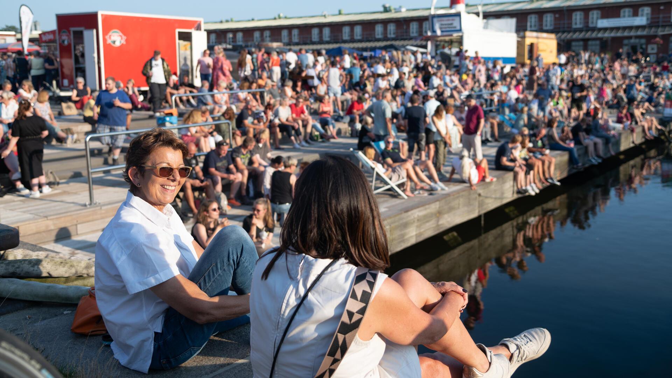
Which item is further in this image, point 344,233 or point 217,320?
point 217,320

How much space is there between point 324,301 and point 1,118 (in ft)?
30.9

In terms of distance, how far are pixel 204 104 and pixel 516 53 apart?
29245 millimetres

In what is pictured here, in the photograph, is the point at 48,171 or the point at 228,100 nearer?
the point at 48,171

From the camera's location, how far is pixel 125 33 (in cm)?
1653

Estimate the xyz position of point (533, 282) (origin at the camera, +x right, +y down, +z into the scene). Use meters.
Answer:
(3.08, 1.46, 9.48)

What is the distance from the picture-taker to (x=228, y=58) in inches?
980

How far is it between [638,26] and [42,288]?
2310 inches

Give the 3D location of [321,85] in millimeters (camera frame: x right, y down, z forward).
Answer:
(-443, -3140, 18484)

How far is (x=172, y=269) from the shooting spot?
265 centimetres

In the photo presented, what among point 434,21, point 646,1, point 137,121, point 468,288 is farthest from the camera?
point 646,1

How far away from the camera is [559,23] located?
56469 mm

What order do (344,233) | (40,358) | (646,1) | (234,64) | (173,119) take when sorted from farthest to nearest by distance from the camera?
(646,1) > (234,64) > (173,119) > (344,233) > (40,358)

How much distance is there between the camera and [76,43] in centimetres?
1638

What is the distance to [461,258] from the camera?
10641 mm

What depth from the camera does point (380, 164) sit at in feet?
34.9

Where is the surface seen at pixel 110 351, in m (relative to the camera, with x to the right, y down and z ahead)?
(-1.17, 0.84, 3.13)

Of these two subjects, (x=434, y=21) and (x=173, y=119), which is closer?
(x=173, y=119)

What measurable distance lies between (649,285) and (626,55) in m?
48.3

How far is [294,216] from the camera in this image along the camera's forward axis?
6.93 feet

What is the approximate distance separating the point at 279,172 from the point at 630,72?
3366 cm

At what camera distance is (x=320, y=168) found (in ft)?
6.86

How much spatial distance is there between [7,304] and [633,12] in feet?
196
